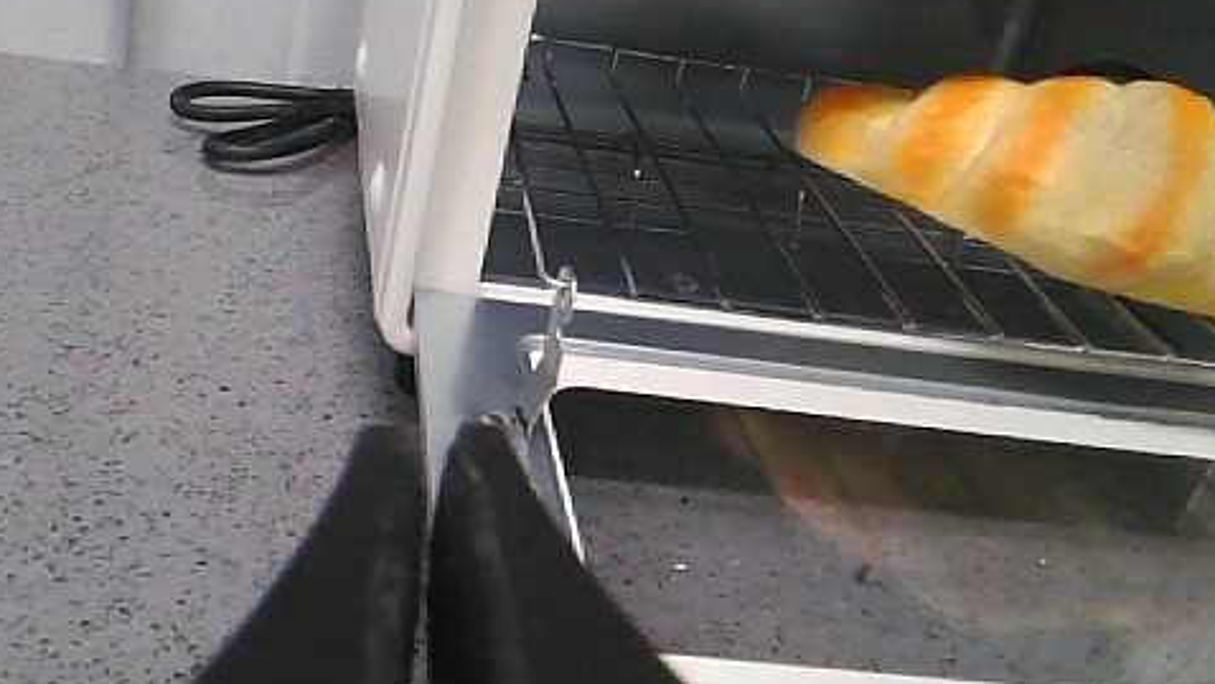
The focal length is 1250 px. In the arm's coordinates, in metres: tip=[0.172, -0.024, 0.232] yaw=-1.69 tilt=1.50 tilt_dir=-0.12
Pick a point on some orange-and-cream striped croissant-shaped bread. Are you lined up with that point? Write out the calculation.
Orange-and-cream striped croissant-shaped bread: at (1109, 184)
Going straight down, the gripper lands: below the picture
Error right in the picture ~ 0.181 m
Error up in the picture ~ 0.202 m
Picture right, in the arm's axes = (cos(yaw), sin(yaw)) = (cos(-1.69), sin(-1.69)) = (-0.119, -0.993)
Picture up, in the arm's axes = (-sin(yaw), cos(yaw)) = (0.993, -0.119)
Move = error right * picture right + error up * picture up = 0.181 * (-0.119, -0.993) + 0.202 * (0.993, -0.119) = (0.179, -0.204) m
Target = tip + move = (0.172, -0.024) + (0.179, -0.204) = (0.351, -0.228) m
Length of the move = sqrt(0.179**2 + (-0.204)**2) = 0.271 m
Lined up (within 0.02 m)? 0.271 >= 0.02, so no
